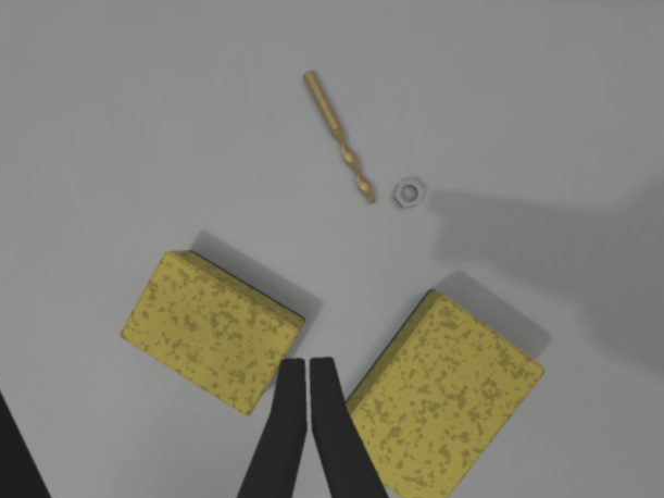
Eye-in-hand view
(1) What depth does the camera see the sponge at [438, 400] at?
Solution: 9.2 in.
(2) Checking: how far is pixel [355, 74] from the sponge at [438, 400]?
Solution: 8.0 in.
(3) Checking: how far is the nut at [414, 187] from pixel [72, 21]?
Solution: 10.2 in.
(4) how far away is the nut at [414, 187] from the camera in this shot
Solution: 10.5 in.
